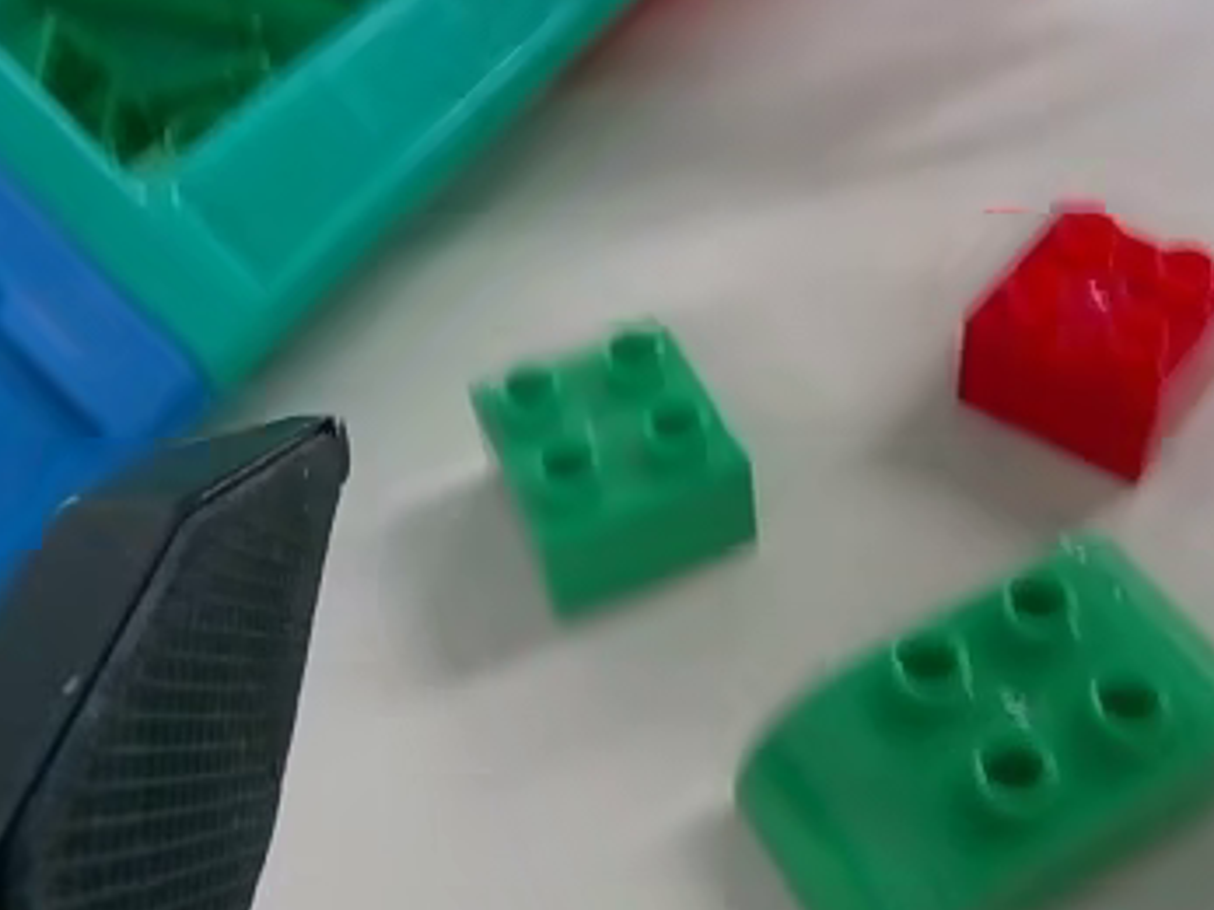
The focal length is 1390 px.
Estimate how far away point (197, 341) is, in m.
0.190
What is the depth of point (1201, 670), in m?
0.158
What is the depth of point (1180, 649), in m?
0.161
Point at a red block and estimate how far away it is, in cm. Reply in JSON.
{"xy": [1100, 344], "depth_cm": 19.4}
